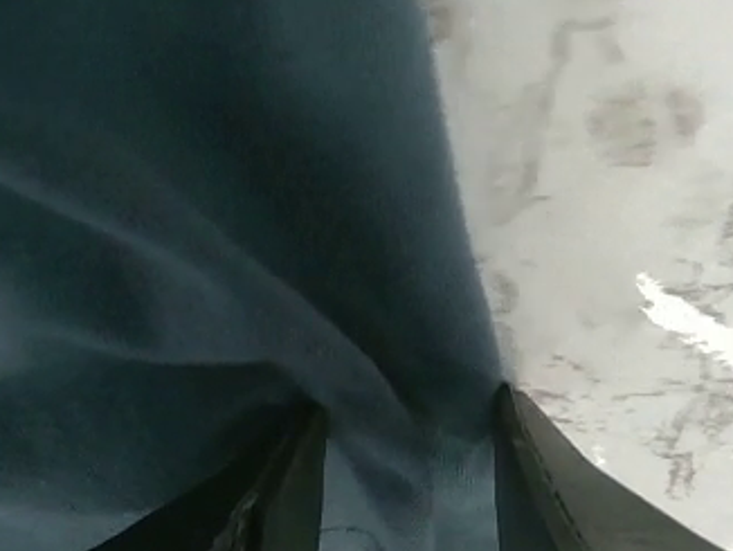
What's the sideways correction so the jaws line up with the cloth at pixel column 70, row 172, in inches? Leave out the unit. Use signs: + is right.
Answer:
-1.5
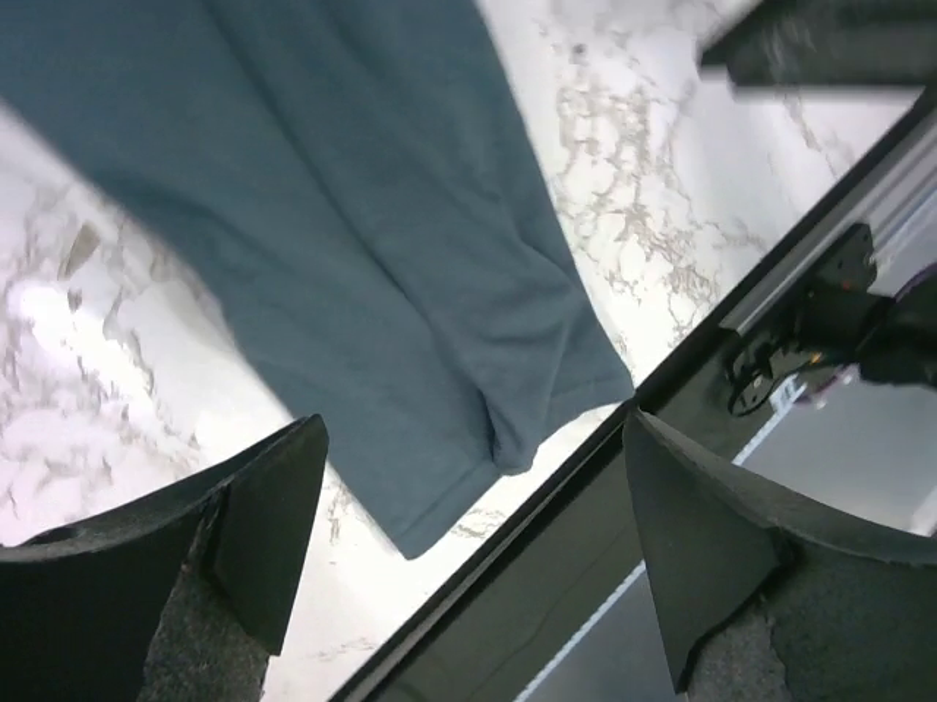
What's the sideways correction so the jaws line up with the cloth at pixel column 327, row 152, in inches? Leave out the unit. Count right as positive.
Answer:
-2.7
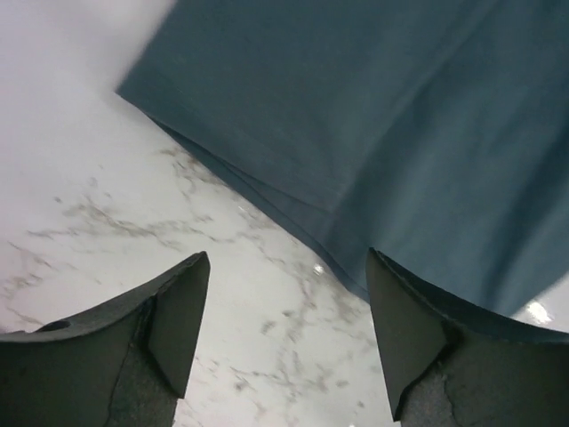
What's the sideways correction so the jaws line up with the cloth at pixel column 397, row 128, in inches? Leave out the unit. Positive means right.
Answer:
2.8
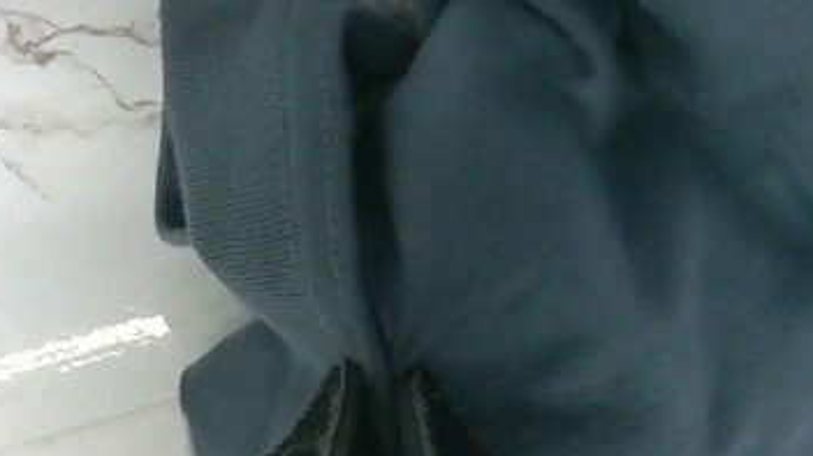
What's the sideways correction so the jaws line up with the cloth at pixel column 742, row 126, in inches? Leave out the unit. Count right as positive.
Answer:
2.3
